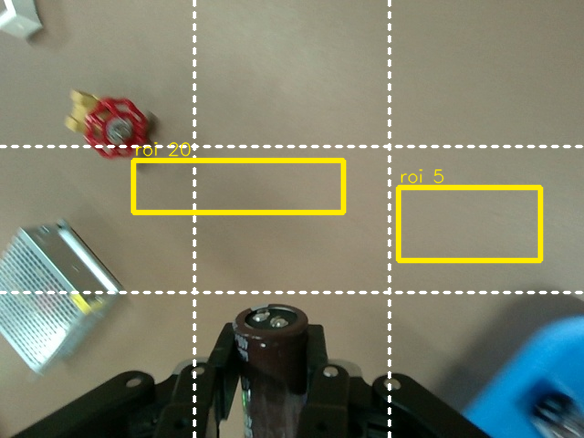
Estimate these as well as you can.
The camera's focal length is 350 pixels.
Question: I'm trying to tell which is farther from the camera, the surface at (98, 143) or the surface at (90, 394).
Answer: The surface at (98, 143).

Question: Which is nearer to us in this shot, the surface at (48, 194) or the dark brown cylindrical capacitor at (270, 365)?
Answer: The dark brown cylindrical capacitor at (270, 365).

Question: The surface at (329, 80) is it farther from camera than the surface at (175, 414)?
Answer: Yes.

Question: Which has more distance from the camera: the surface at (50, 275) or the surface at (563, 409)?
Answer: The surface at (50, 275).

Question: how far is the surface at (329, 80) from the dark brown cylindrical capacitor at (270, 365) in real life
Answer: 8.4 inches.

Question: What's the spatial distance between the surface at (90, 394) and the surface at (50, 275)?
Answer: 10.7 inches.

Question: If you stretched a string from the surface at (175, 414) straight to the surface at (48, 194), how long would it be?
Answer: 14.1 inches.

